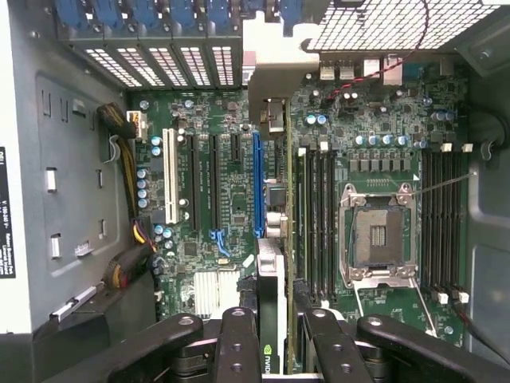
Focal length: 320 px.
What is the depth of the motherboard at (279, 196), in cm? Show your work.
Actual size ~ 31.6 cm
Edges: (139, 190), (465, 205)
Apparent size = sqrt((465 - 139)**2 + (205 - 190)**2) = 326 px
Distance from the camera = focal length * actual size / apparent size = 320 * 31.6 / 326 = 31.0 cm
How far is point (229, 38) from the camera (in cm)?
18.8
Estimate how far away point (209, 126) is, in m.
0.295
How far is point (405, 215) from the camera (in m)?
0.306
